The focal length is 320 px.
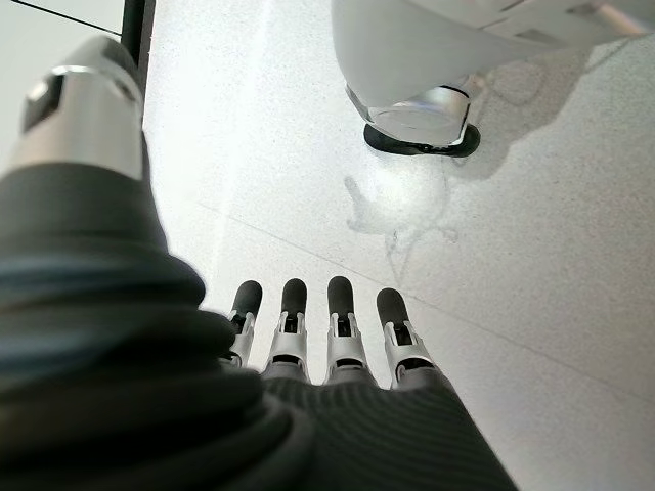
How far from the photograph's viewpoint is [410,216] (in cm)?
62.3

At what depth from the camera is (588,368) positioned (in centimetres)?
59.1

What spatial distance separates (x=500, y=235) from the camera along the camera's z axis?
581mm

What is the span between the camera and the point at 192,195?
0.753m

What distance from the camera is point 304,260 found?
2.271 feet

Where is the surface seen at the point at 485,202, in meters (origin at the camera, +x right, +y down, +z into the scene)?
(0.317, -0.047, 0.576)

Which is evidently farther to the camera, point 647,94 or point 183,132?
point 183,132

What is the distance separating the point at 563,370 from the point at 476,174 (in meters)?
0.398

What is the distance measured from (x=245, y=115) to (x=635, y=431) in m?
0.931

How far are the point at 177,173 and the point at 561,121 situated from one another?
0.736 meters

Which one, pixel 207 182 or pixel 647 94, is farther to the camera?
pixel 207 182

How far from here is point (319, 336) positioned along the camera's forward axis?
0.717m

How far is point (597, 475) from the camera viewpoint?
630mm

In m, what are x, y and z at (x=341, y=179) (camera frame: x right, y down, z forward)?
(0.070, -0.096, 0.628)

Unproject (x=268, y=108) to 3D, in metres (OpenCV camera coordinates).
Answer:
(-0.073, -0.236, 0.637)

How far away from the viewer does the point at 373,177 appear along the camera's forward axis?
618mm

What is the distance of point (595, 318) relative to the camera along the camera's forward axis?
566 mm

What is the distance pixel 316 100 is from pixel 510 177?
14.21 inches

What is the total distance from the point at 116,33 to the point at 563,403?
41.96 inches

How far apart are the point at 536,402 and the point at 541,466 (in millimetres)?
149
